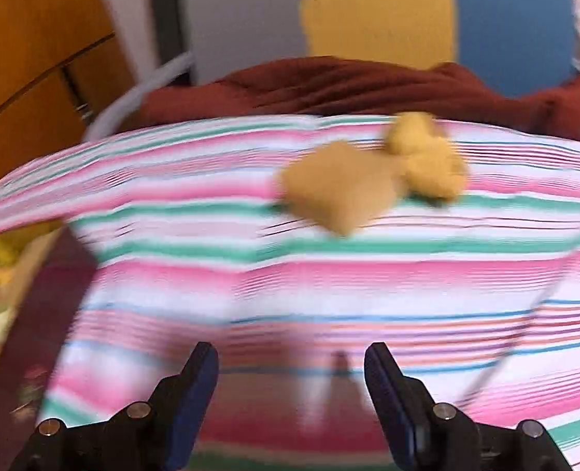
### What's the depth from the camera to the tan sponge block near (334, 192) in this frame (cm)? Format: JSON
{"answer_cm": 18.8}

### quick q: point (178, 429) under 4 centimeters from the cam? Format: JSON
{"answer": false}

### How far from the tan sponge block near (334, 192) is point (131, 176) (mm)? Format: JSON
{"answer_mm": 247}

